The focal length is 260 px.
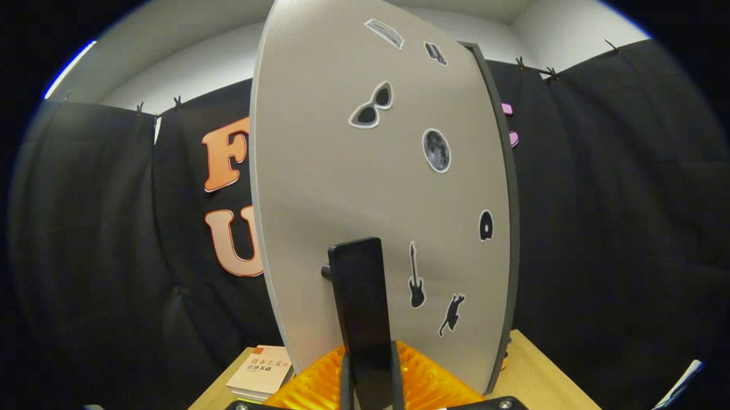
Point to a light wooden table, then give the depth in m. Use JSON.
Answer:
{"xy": [551, 397], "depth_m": 0.317}

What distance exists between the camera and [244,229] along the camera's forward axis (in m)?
0.84

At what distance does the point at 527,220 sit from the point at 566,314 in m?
0.57

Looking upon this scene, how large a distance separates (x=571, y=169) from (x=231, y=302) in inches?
60.61

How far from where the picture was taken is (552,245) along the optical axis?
0.81 m

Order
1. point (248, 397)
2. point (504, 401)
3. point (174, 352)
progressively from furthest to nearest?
point (174, 352) > point (248, 397) > point (504, 401)

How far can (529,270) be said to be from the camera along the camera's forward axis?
0.81 metres

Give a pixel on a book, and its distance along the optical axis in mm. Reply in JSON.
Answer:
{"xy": [262, 373], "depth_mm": 508}

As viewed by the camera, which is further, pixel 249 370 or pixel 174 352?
pixel 174 352

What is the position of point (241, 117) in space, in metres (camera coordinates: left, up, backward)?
(0.456, 0.395, -0.832)

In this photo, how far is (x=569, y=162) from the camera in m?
0.81

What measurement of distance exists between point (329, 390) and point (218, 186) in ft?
3.10

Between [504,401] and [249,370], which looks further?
[249,370]

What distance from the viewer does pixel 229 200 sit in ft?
2.76

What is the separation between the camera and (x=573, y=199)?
2.649 ft

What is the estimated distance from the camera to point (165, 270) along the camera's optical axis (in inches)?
32.14

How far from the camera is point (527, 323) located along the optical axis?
0.80m

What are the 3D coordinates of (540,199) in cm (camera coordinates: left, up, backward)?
(-67.3, 5.0, -82.4)

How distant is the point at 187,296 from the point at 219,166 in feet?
2.08

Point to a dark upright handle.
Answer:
[365,315]
